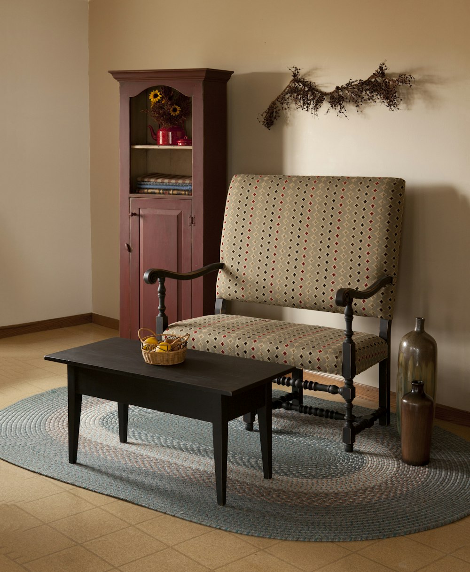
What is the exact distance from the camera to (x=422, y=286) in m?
3.75

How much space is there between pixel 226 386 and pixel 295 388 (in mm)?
1153

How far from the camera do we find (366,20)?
383cm

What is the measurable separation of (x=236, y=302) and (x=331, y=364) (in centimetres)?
153

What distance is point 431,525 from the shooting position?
2.60 m

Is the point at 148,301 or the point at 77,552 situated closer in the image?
the point at 77,552

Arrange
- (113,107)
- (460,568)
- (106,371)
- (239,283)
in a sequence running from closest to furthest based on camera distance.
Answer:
(460,568)
(106,371)
(239,283)
(113,107)

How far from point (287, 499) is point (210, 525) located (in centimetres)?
37

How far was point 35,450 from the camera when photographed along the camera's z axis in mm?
3287

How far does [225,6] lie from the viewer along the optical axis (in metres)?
4.52

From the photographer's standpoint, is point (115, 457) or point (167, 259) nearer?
point (115, 457)

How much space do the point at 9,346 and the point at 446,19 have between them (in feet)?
11.9

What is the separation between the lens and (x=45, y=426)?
3.60m

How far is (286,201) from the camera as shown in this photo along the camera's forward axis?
12.7 feet

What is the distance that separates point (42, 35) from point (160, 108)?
156cm

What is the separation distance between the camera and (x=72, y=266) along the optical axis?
19.2ft

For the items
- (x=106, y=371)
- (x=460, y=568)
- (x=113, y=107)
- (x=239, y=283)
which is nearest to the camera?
(x=460, y=568)

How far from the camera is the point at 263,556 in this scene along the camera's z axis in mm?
2395

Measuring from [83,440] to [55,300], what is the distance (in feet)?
8.40

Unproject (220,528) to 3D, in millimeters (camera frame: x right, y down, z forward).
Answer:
(-53, 875, 2570)

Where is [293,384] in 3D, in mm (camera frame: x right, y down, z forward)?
(288, 485, 3502)

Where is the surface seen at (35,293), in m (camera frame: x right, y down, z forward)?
(-1.59, 0.06, 5.66)

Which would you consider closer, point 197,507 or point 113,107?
point 197,507
